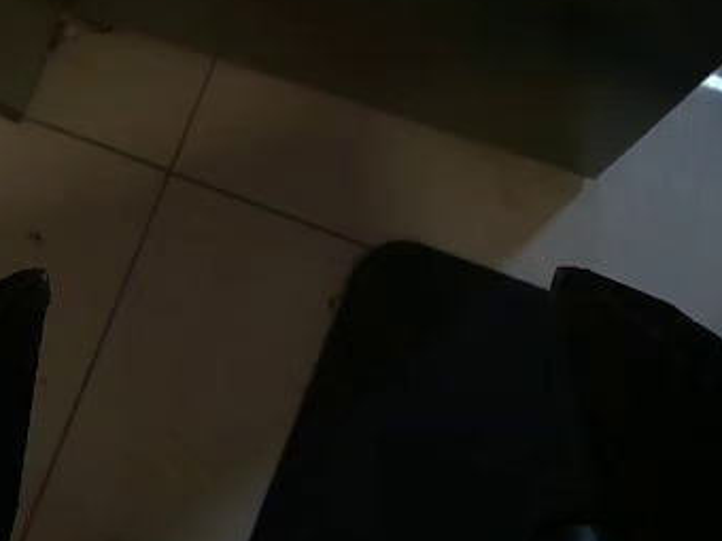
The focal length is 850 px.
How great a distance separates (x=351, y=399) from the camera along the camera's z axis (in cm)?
73.3

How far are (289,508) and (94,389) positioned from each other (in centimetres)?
20.5

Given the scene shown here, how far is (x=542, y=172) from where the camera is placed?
727mm

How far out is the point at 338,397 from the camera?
0.73m

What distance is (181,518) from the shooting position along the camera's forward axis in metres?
0.74

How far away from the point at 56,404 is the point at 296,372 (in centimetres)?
22.7

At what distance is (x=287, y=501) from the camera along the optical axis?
0.73m

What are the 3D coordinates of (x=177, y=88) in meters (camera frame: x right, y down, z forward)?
(-0.170, -0.170, 0.771)

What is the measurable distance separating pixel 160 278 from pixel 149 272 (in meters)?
0.01

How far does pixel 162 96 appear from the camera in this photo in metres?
0.77

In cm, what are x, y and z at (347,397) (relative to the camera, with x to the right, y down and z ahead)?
(-1.3, 10.8, 73.4)

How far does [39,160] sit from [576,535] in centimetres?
57.2

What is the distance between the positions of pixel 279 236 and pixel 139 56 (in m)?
0.22

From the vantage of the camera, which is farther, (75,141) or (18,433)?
(75,141)

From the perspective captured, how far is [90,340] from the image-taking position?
764 millimetres

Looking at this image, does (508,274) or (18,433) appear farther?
(508,274)

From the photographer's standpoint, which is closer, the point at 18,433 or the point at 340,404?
the point at 18,433

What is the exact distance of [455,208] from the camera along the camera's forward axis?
73.5 cm

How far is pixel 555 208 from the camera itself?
0.72m

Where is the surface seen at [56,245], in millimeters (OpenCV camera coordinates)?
(-286, -23, 774)

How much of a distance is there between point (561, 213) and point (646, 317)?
2.108ft
